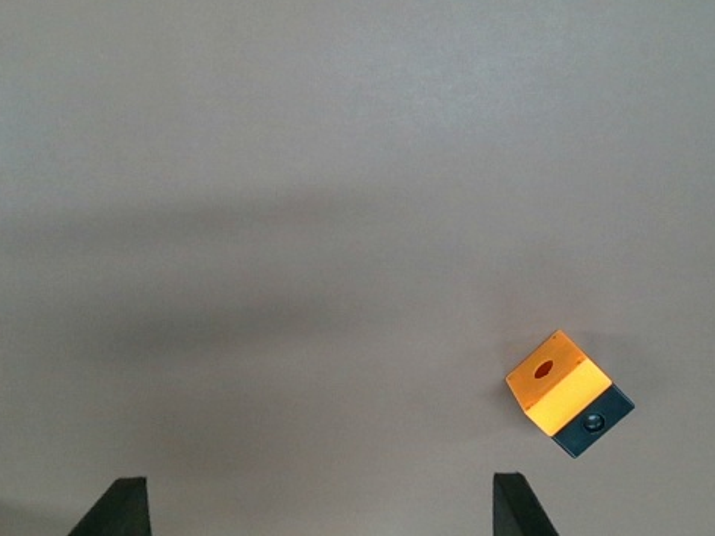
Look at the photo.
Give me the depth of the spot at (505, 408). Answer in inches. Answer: Around 22.8 inches.
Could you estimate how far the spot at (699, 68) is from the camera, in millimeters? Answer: Around 500 millimeters.
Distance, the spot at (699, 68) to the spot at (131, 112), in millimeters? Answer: Around 495 millimeters.
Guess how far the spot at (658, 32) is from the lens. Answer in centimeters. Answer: Around 49.4 centimeters.
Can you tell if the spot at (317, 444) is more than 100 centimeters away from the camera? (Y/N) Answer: N.
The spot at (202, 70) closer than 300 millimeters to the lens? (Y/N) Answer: N.
